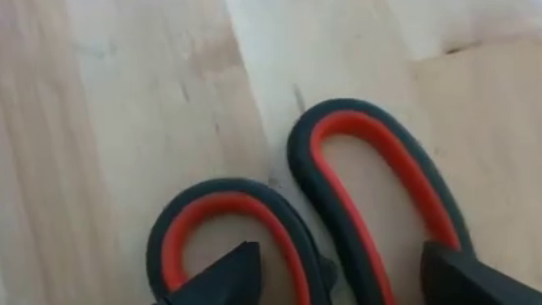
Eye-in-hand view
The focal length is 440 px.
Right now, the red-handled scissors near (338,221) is 0.02 metres from the gripper tips.
